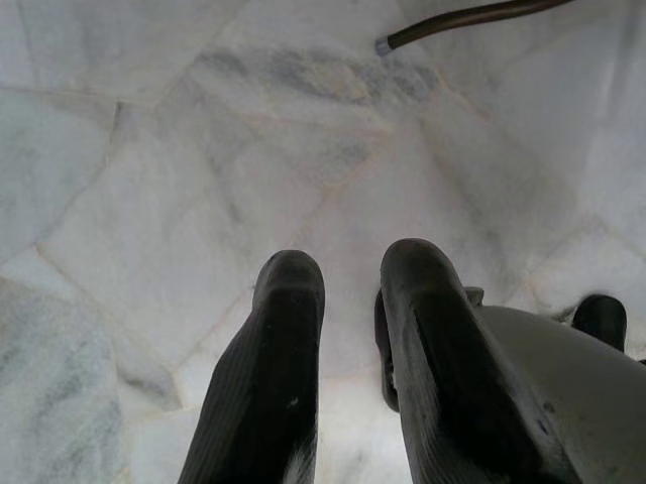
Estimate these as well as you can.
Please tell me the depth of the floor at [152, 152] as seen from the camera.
69.0 cm
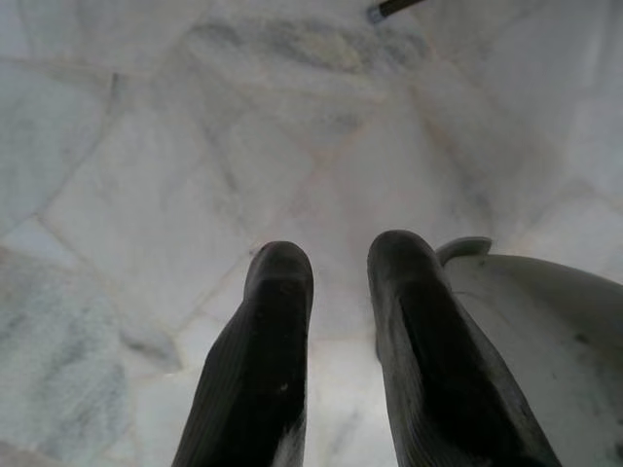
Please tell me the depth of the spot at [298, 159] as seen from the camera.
65.8 cm
